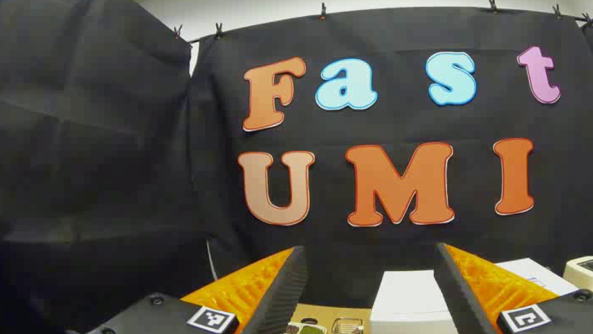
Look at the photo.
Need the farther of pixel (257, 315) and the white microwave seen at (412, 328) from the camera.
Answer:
white microwave seen at (412, 328)
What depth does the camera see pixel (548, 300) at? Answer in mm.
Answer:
57
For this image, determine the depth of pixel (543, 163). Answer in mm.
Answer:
614
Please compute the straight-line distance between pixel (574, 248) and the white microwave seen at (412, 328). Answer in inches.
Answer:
29.0
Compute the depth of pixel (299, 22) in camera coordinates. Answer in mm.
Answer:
1065
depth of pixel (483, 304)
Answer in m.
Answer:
0.077
